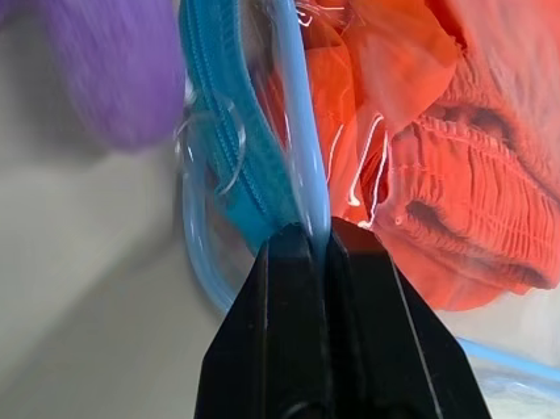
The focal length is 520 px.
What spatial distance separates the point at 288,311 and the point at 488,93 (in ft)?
0.377

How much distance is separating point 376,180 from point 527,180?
0.063 meters

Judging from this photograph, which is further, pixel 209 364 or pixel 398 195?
pixel 398 195

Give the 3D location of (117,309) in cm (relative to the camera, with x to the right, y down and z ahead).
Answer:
(-3.1, 1.9, 9.9)

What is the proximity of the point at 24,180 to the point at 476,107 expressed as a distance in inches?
4.67

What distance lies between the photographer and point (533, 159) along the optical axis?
0.516 feet

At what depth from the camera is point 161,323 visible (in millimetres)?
103

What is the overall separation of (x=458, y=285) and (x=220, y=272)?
0.229ft

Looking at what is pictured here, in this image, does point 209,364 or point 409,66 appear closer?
point 209,364

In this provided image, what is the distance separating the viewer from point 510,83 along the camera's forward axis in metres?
0.163

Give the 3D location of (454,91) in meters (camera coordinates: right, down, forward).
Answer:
(0.048, -0.033, 0.141)

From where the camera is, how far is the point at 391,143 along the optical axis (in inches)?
4.83

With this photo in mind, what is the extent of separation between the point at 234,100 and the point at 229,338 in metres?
0.055

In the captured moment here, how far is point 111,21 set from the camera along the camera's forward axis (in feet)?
0.295

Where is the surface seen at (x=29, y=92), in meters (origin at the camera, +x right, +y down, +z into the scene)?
(-0.048, -0.022, 0.099)

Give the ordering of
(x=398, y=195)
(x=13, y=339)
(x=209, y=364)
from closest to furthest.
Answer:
(x=209, y=364)
(x=13, y=339)
(x=398, y=195)

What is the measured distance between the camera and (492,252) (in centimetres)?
14.1

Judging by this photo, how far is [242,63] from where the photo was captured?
0.106 m

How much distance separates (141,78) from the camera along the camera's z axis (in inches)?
3.69

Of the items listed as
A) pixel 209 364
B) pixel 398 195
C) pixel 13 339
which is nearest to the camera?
pixel 209 364

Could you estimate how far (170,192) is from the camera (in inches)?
4.26

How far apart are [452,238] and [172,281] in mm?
73

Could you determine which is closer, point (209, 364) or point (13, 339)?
point (209, 364)
